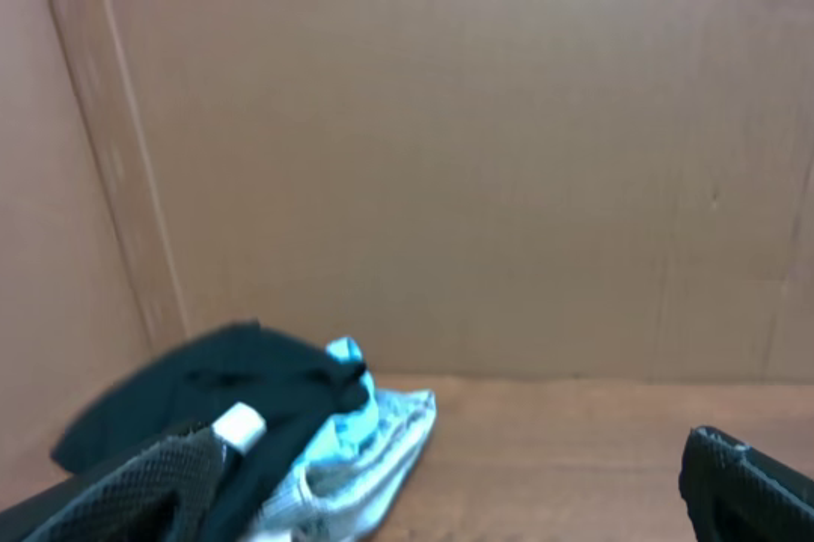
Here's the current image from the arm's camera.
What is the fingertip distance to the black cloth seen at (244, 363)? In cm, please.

~40.4 cm.

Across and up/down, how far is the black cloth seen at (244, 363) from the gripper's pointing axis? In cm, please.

Left 19.2 cm, down 20.1 cm.

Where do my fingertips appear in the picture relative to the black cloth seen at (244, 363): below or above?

Below.

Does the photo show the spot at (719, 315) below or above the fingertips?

Above.

